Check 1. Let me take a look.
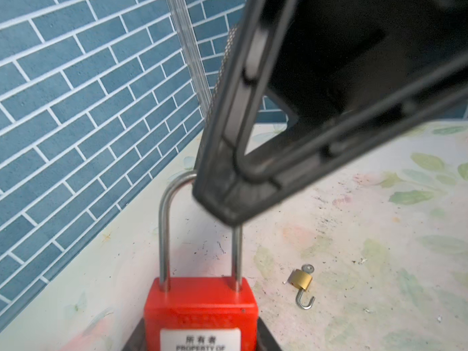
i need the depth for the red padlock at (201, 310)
Roughly 2.8 inches.
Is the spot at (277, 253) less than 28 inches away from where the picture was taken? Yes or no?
Yes.
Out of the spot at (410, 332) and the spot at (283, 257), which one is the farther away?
The spot at (283, 257).
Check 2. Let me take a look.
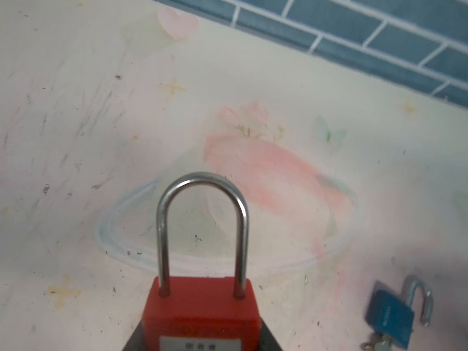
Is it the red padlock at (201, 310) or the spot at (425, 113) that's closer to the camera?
The red padlock at (201, 310).
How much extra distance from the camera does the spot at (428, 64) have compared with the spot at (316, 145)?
Roughly 4.0 inches.
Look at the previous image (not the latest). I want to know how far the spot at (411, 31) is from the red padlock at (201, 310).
Roughly 3.5 inches.
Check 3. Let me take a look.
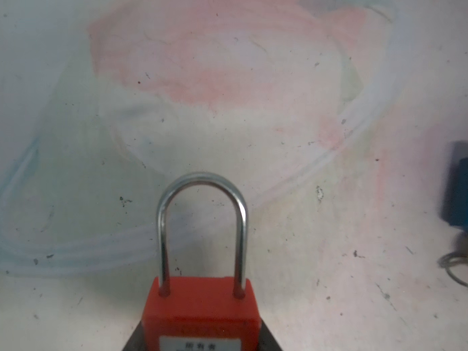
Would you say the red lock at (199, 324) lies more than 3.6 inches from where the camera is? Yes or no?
No.
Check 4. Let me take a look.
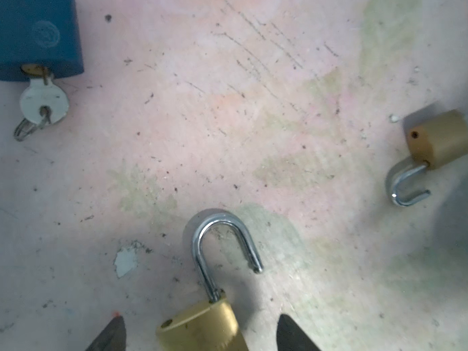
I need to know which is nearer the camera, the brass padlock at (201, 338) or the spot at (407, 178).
The brass padlock at (201, 338).
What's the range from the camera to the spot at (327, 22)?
Roughly 4.9 inches.
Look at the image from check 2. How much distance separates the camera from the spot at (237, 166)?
Roughly 9.8 inches.
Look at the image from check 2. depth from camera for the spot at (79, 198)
Roughly 7.3 inches.
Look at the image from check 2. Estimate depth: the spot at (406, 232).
Roughly 11.3 inches.
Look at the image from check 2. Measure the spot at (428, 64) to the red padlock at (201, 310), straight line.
Roughly 18.6 inches.
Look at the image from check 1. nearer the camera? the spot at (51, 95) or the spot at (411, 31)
The spot at (411, 31).
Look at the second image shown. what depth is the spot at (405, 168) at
Roughly 12.8 inches.
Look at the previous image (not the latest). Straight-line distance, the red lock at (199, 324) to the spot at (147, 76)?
Roughly 5.1 inches.
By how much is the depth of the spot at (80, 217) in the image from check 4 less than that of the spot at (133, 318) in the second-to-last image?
0.9 inches.
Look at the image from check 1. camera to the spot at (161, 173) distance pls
Roughly 23.9 inches.
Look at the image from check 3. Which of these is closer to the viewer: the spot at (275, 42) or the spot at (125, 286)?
The spot at (125, 286).
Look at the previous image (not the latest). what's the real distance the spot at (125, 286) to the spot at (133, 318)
Roughly 0.7 inches.
